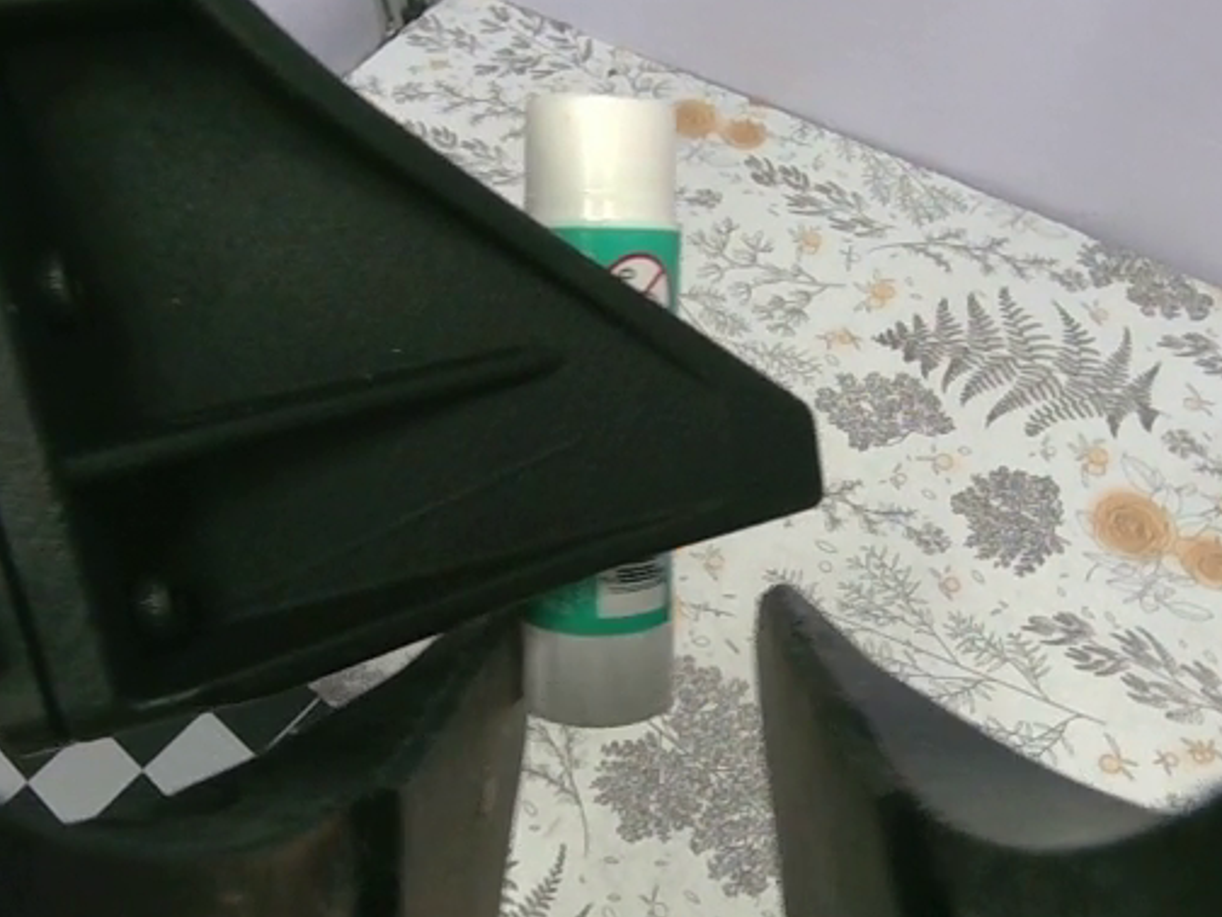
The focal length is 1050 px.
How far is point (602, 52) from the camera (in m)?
0.753
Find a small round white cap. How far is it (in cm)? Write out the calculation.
Position in the image: (597, 139)
Edge pixels: (527, 160), (675, 160)
Size in pixels = 675 − 527 = 148 px
Actual size ≈ 1.7 cm
Depth = focal length × actual size / size in pixels = 1050 × 1.7 / 148 = 12.1 cm
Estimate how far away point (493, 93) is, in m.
0.735
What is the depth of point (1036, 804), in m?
0.073
